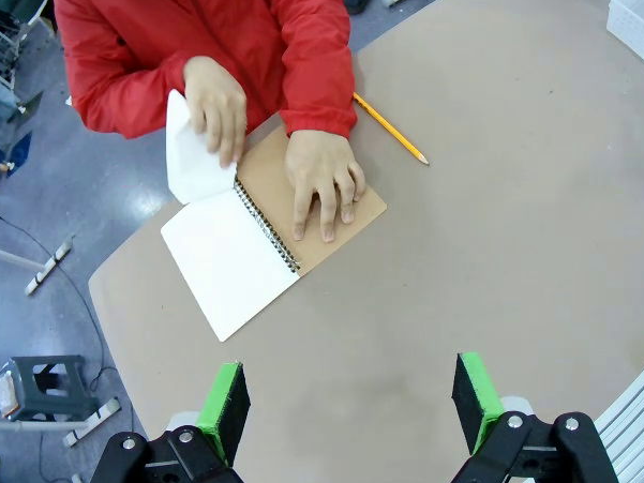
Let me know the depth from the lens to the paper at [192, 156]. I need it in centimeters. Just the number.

48.6

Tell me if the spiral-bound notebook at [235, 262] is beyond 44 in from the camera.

Nope

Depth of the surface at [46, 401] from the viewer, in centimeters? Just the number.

127.7

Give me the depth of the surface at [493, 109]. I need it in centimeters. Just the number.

46.5

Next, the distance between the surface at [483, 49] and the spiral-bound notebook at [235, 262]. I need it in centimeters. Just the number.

47.5

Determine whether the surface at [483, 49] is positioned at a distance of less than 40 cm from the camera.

Nope

